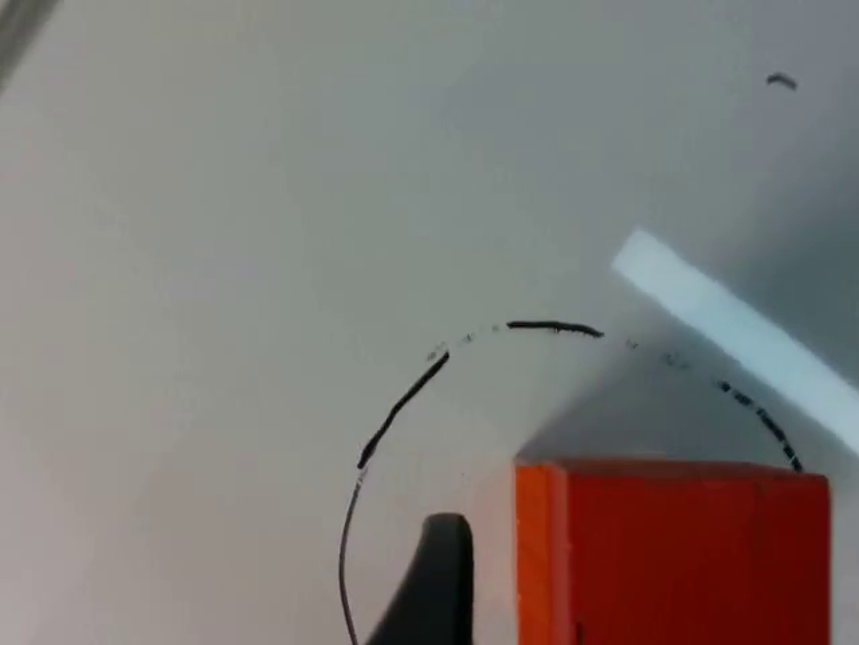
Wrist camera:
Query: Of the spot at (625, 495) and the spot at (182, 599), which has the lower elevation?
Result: The spot at (182, 599).
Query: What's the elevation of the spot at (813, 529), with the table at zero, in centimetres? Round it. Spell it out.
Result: Ten centimetres.
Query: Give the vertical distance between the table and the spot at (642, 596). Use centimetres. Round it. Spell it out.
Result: Ten centimetres.
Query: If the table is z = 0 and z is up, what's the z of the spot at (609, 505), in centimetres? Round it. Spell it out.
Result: Ten centimetres.
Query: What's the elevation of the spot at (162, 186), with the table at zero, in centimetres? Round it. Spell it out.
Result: Zero centimetres.
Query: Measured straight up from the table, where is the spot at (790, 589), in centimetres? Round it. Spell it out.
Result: Ten centimetres.
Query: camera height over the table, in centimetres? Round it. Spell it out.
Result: Twenty-six centimetres.
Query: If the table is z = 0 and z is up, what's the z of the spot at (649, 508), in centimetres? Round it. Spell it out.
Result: Ten centimetres.
